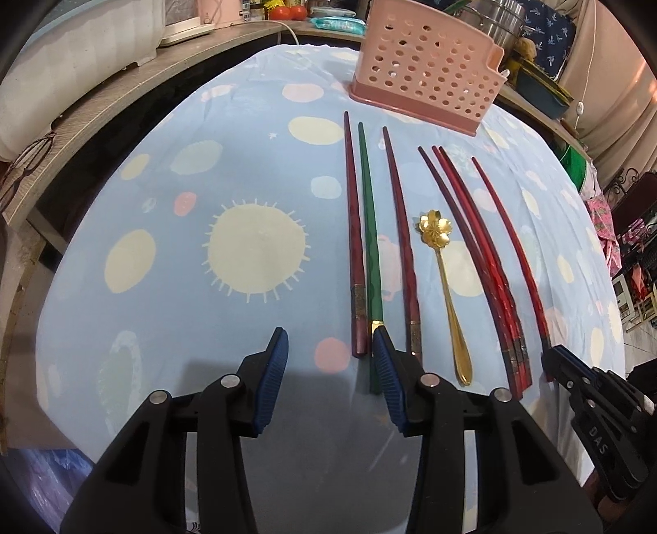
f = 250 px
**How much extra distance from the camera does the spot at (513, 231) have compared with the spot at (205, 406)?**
approximately 129 mm

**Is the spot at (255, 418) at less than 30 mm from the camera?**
no

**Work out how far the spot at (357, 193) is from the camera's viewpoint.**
approximately 179 mm

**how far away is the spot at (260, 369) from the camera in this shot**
approximately 85 mm

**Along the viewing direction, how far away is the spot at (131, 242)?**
approximately 137 mm

